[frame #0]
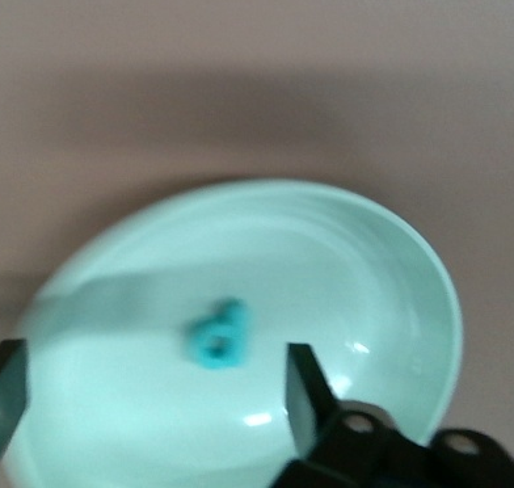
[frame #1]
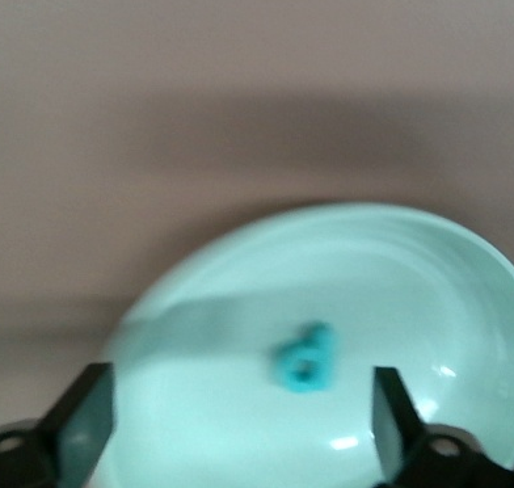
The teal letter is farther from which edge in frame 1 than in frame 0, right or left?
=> left
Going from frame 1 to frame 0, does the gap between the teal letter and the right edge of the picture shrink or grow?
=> grow
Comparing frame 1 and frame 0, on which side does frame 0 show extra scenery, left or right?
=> right
